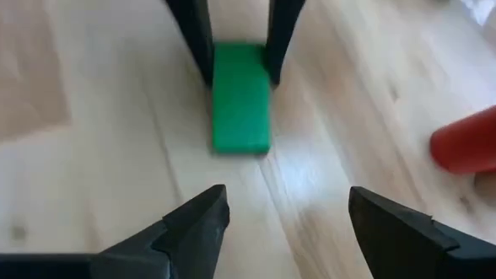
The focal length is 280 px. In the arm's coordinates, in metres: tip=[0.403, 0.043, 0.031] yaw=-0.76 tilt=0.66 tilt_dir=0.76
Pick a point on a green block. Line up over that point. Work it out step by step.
Green block: pixel (239, 75)
Where the gripper would land: (282, 205)
Gap right in the image ~ -0.024 m
Gap up in the image ~ 0.066 m
Image right, in the arm's axes = (cos(yaw), sin(yaw)) = (cos(-0.76), sin(-0.76)) = (0.725, -0.689)
Image up, in the arm's axes = (-sin(yaw), cos(yaw)) = (0.689, 0.725)
Move = gap right * image right + gap up * image up = -0.024 * (0.725, -0.689) + 0.066 * (0.689, 0.725) = (0.028, 0.064) m
New position = tip + move = (0.403, 0.043) + (0.028, 0.064) = (0.431, 0.107) m
Length of the move = sqrt(0.028**2 + 0.064**2) = 0.070 m
Lined up already (within 0.02 m)? 0.070 >= 0.02, so no
